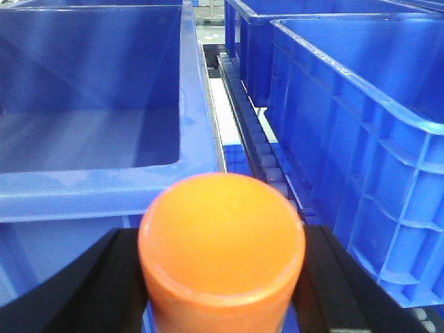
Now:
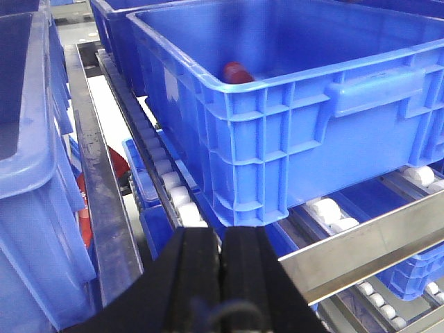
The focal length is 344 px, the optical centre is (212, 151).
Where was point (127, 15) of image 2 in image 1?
[271, 21]
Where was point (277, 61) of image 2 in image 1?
[422, 97]
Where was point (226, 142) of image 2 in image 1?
[396, 192]
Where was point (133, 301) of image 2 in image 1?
on the gripper
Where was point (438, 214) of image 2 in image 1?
out of view
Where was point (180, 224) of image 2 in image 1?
hidden
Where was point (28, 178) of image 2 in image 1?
hidden
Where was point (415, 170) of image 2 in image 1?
out of view
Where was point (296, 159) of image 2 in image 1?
out of view
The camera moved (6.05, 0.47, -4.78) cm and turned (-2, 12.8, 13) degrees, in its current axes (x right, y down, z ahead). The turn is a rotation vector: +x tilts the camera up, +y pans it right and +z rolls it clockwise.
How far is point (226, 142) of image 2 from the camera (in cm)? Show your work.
Match in image 1: (396, 192)
Lens distortion: small
Without the rotation = (396, 192) rotated by (2, -12.8, -13) degrees = (309, 146)
Disparity in x = 309 - 226 = 83 px
Pixels from centre = 309 - 212 = 97 px
Depth = (focal length * move right - pixels from centre * move ahead) / disparity = (344 * 6.05 - 97 * (-4.78)) / 83 = (2081.2 - (-463.66)) / 83 = 2544.86 / 83 = 30.7 cm
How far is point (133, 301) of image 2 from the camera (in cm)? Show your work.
Match in image 1: it moves with the camera, so can't triangulate
Estimated depth ≈ 7.5 cm
